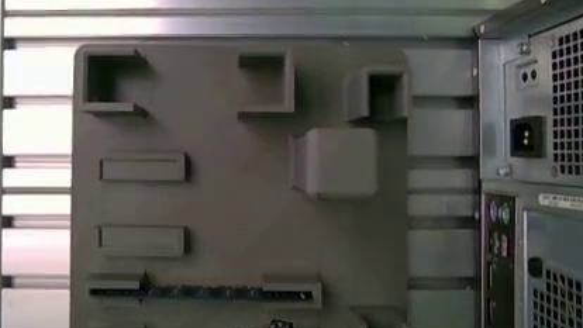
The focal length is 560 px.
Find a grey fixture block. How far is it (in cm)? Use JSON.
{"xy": [333, 161], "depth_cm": 22.3}
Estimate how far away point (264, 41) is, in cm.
37.2
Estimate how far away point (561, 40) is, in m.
0.296
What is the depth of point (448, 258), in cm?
36.5
